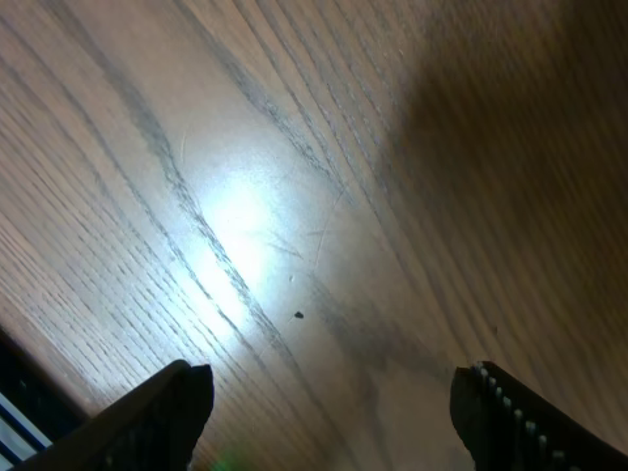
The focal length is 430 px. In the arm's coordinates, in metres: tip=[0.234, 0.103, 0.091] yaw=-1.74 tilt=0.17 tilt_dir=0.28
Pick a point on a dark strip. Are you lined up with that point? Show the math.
Dark strip: at (3, 449)
Where the gripper would land: (348, 242)
Offset right in the image ≈ -0.193 m
Offset up in the image ≈ -0.127 m
Image right, in the arm's axes = (cos(yaw), sin(yaw)) = (cos(-1.74), sin(-1.74)) = (-0.168, -0.986)
Image up, in the arm's axes = (-sin(yaw), cos(yaw)) = (0.986, -0.168)
Move = offset right · image right + offset up · image up = -0.193 · (-0.168, -0.986) + (-0.127) · (0.986, -0.168) = (-0.093, 0.212) m
Target = tip + move = (0.234, 0.103) + (-0.093, 0.212) = (0.141, 0.315) m
Distance to move = √((-0.093)² + 0.212²) = 0.232 m
Lined up (within 0.02 m)? 0.232 ≥ 0.02, so no
